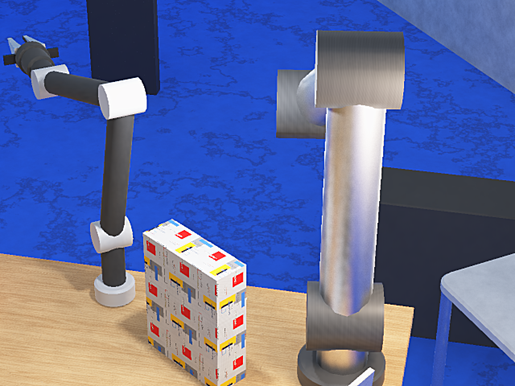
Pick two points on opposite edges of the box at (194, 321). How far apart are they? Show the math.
Actual size ≈ 23.3 cm
Edge pixels: (194, 233), (194, 376)
Size in the image = 376 - 233 = 143 px
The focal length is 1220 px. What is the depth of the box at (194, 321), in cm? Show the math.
Distance from the camera = focal length · actual size / size in the image = 1220 · 23.3 / 143 = 198.8 cm
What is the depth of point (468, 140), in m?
4.29
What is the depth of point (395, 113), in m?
4.45
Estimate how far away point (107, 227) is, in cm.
200.2
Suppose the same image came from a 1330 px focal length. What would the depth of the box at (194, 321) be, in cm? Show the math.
Distance from the camera = focal length · actual size / size in the image = 1330 · 23.3 / 143 = 216.7 cm
